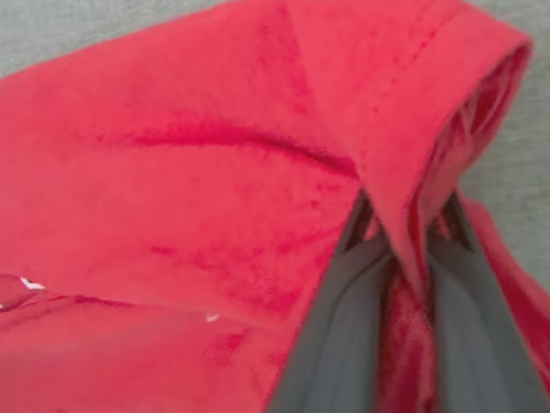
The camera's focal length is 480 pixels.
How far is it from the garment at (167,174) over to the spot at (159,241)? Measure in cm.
Roughly 2.5 cm
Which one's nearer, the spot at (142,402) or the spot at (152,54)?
The spot at (152,54)
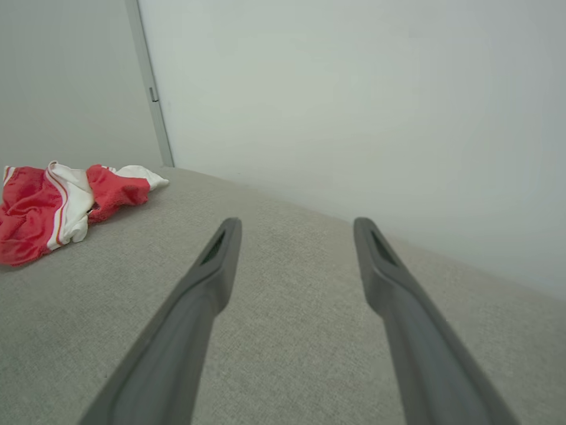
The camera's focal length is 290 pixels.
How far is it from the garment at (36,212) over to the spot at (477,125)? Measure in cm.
Roughly 63.4 cm
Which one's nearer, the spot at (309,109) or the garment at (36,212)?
The garment at (36,212)
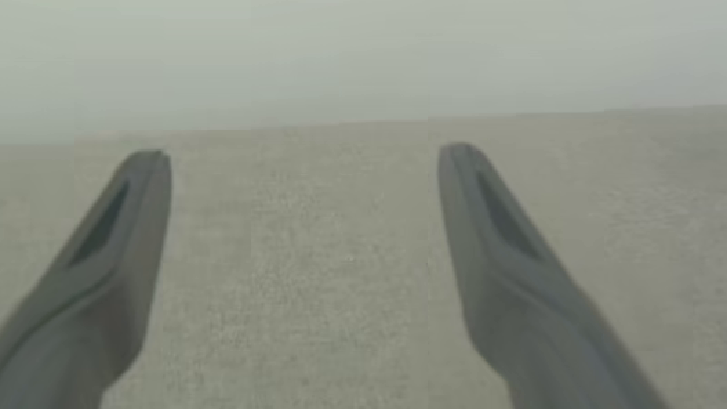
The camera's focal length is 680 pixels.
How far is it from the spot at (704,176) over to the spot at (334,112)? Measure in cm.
Roughly 32.3 cm
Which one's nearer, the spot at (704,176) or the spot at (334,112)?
The spot at (704,176)
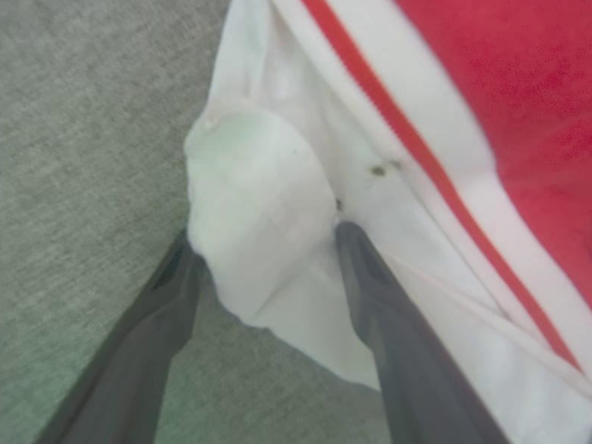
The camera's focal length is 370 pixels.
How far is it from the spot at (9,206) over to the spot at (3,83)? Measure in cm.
Roughly 2.8 cm
